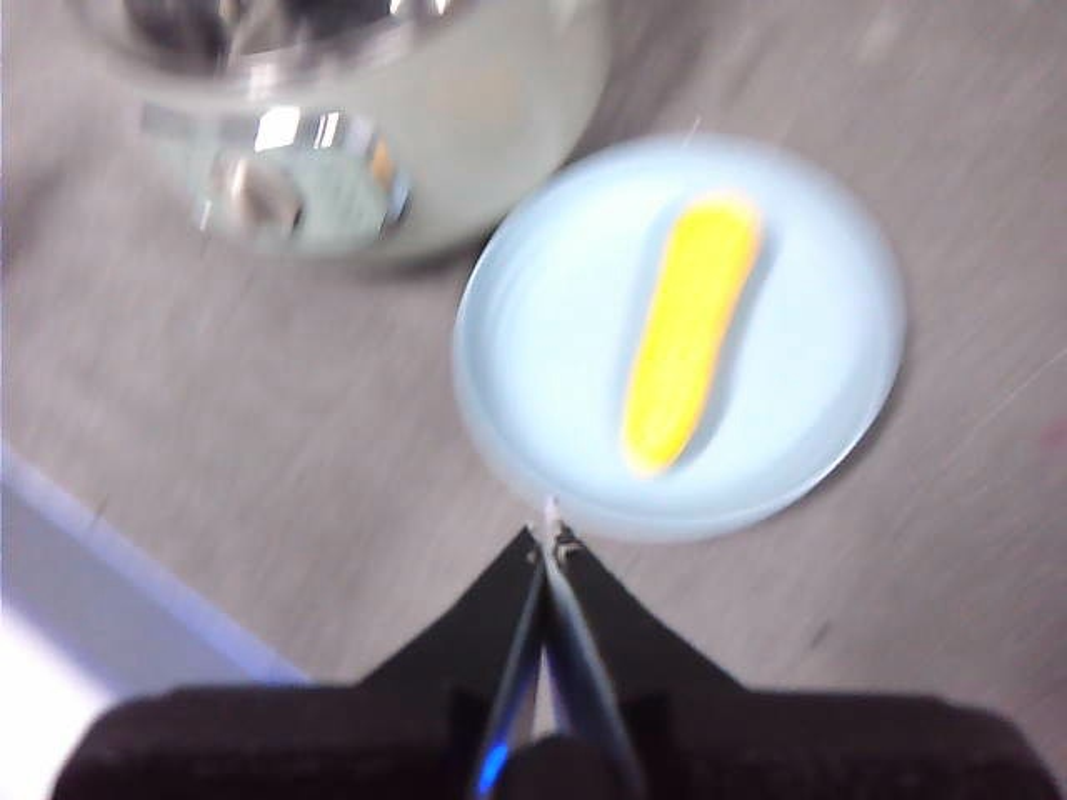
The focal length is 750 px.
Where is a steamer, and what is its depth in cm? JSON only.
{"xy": [435, 119], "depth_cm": 32.1}
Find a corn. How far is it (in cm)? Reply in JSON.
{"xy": [687, 334], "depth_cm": 32.9}
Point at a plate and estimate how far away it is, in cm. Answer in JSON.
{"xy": [534, 357], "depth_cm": 37.6}
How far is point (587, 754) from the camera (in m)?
0.063
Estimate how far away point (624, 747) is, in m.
0.072
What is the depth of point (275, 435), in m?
0.384
